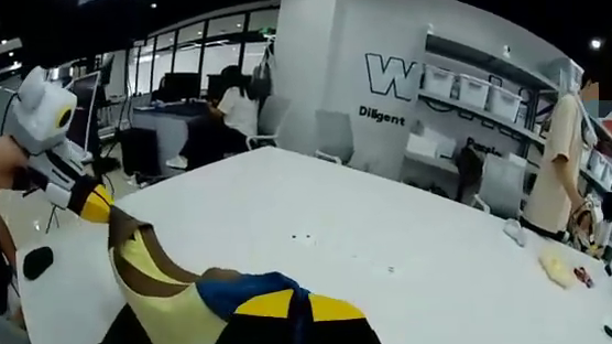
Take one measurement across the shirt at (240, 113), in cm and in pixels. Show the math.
True size ≈ 28.4 cm
Opposite edges: (233, 128), (248, 99)
Size in the image = sqrt((248 - 233)^2 + (128 - 99)^2) = 33 px
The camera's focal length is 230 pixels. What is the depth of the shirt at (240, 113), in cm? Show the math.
Depth = focal length * true size / size in the image = 230 * 28.4 / 33 = 197.9 cm
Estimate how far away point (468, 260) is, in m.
0.474
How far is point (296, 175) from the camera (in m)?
0.855
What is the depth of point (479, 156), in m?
1.633
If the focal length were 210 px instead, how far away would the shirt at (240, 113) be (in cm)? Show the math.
Depth = focal length * true size / size in the image = 210 * 28.4 / 33 = 180.7 cm
